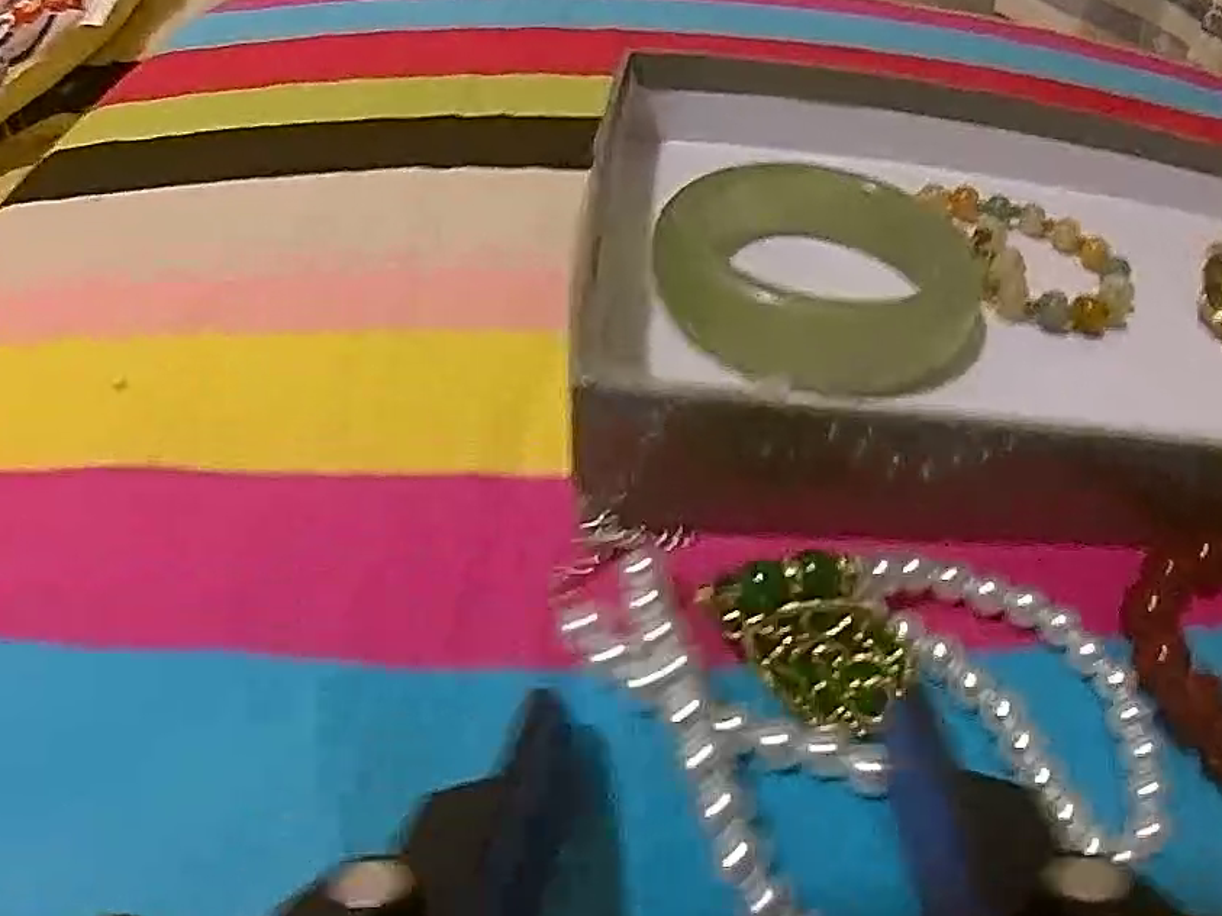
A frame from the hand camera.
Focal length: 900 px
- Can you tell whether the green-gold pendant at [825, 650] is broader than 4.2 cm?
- No.
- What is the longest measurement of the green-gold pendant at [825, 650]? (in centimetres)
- Somewhere around 3.2 cm.
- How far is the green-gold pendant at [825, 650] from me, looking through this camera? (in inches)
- Approximately 5.5 in.
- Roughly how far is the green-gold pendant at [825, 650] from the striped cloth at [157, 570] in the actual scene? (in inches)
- It's about 4.8 in.
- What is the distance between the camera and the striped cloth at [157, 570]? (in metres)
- About 0.142 m.
